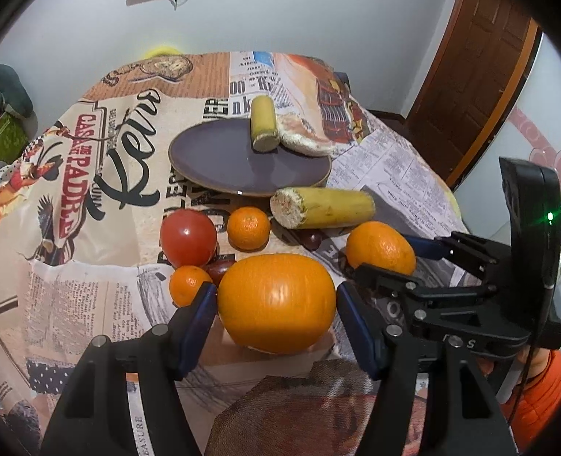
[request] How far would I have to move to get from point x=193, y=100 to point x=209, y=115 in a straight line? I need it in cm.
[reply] 6.5 cm
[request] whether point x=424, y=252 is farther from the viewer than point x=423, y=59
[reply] no
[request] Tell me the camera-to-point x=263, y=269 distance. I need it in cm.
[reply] 10.6 cm
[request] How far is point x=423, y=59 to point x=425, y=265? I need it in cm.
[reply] 223.5 cm
